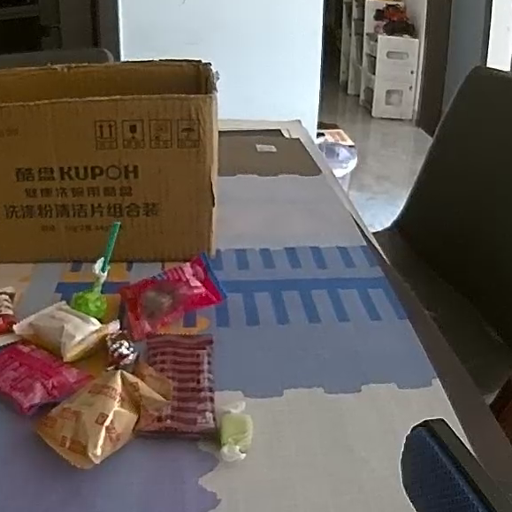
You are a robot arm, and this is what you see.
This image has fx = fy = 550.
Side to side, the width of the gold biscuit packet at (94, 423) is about 1.5 in.
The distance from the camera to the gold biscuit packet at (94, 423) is 10.8 in.
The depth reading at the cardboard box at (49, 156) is 16.8 in.
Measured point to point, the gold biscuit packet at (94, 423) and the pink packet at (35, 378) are 2.7 in apart.
